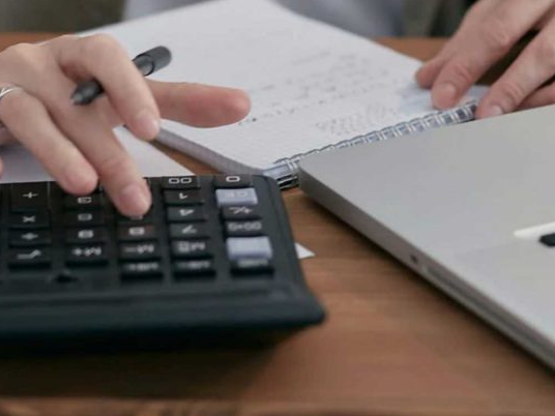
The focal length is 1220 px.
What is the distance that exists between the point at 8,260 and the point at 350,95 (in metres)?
0.30

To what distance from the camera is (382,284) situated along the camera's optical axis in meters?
0.52

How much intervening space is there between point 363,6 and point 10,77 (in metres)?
0.63

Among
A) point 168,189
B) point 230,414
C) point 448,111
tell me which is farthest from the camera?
point 448,111

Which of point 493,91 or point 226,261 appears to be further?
point 493,91

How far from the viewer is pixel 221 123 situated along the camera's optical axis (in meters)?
0.56

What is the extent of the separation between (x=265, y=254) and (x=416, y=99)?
0.26 meters

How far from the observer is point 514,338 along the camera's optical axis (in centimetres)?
47

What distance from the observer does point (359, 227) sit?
555 millimetres

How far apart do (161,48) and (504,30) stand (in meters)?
0.24

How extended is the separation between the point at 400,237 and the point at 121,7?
0.60 meters

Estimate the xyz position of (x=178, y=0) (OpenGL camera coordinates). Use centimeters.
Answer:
(-9, 19, -111)

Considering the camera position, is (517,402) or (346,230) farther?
(346,230)

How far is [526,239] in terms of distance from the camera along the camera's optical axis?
51cm

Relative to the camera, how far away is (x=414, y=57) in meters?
0.80

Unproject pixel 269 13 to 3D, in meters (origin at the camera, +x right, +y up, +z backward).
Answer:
(-0.01, 0.14, -0.86)

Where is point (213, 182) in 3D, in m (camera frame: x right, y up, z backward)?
(-0.03, 0.01, -0.54)

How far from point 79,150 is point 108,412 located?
0.16 meters

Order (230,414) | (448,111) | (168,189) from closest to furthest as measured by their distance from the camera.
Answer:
1. (230,414)
2. (168,189)
3. (448,111)

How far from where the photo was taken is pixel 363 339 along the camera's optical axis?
48 cm

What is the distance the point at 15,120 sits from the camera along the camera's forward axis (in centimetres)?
57

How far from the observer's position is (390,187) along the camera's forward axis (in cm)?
56
